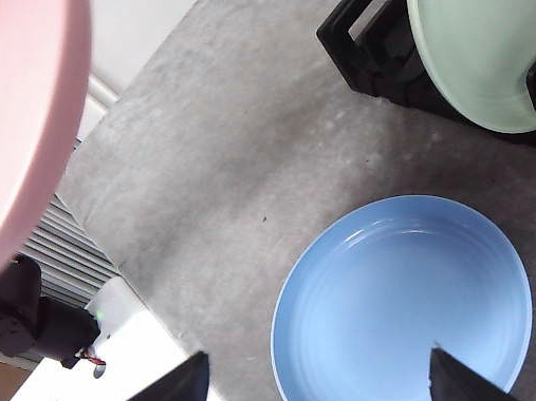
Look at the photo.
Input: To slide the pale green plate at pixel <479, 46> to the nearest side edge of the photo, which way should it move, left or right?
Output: Right.
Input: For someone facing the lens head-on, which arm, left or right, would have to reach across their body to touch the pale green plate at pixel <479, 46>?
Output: Right.
